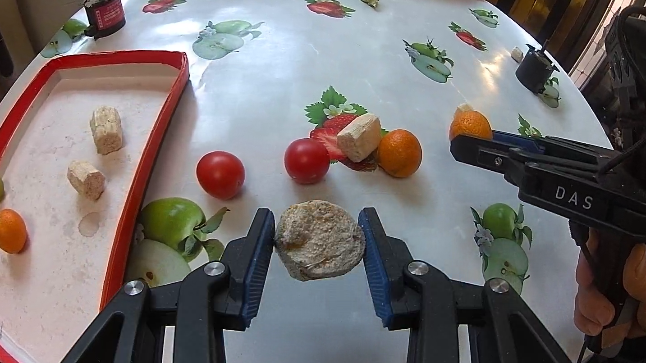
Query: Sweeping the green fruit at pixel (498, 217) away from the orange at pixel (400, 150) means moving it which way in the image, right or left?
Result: Right
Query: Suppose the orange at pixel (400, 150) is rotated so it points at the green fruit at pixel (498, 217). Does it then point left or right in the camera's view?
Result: Right
